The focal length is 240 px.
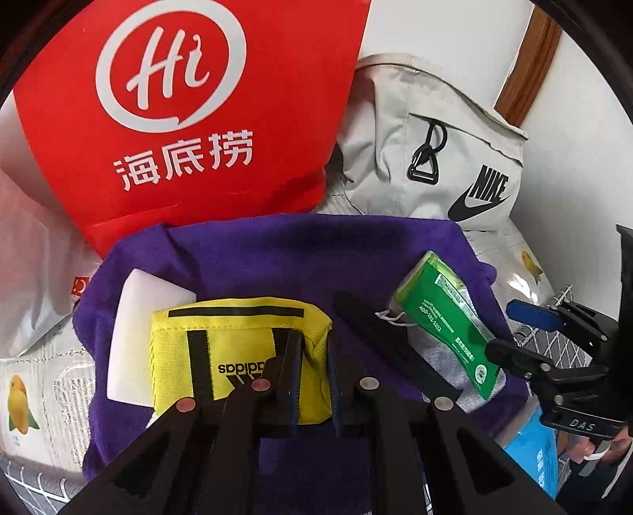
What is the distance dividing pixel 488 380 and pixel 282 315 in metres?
0.187

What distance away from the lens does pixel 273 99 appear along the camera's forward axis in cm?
11.6

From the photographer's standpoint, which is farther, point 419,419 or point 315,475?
point 315,475

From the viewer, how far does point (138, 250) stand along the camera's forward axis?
14.7 centimetres

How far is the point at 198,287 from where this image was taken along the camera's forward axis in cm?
16.7

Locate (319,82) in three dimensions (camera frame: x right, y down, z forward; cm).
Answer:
(0.5, -11.8, 11.5)

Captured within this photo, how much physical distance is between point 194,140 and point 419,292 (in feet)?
0.614

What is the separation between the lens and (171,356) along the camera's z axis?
107mm

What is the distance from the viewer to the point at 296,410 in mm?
72

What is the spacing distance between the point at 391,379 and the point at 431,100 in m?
0.244

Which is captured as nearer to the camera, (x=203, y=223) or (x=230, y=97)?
(x=230, y=97)

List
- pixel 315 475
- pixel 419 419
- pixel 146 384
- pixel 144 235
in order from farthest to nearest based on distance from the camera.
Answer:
pixel 144 235
pixel 315 475
pixel 146 384
pixel 419 419

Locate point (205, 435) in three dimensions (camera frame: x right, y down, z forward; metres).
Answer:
(-0.034, 0.052, 0.061)

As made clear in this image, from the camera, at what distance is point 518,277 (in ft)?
0.876

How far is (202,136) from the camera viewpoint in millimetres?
119

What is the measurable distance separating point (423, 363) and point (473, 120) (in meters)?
0.246

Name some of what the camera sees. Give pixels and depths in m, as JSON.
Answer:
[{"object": "yellow pouch", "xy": [237, 349], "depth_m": 0.115}]

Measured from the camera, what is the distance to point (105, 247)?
0.514ft
